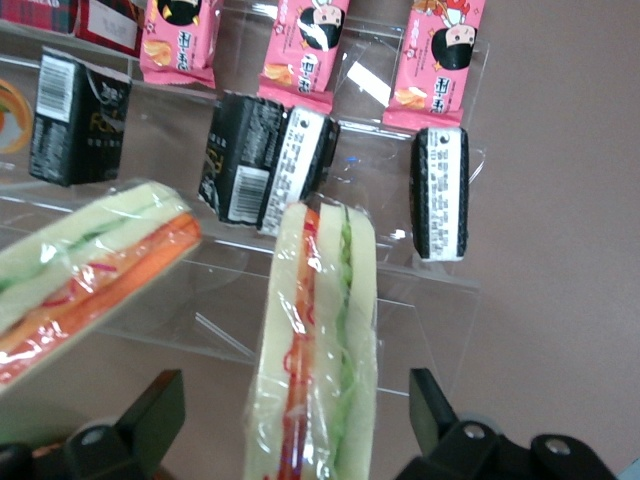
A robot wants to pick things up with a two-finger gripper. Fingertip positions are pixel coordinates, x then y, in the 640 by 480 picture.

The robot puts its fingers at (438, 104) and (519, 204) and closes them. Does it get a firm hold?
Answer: No

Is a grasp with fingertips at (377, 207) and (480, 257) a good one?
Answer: Yes

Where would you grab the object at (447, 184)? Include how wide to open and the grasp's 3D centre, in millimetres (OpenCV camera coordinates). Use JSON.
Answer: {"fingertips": [[387, 191], [476, 216]], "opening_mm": 59, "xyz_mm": [68, -23, 244]}

